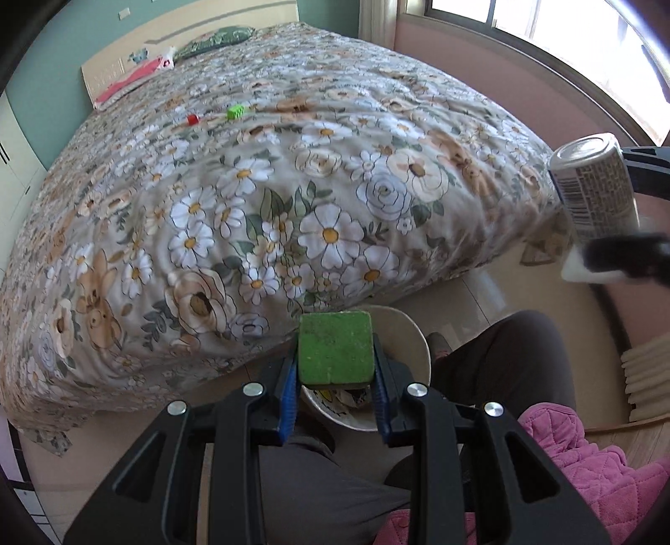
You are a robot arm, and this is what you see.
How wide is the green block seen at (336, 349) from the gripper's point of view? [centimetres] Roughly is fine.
3 cm
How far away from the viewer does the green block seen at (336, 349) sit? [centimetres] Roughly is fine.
10 cm
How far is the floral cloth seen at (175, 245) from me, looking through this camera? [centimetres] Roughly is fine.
27 cm
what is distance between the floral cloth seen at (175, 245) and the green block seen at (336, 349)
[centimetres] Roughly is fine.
28 cm
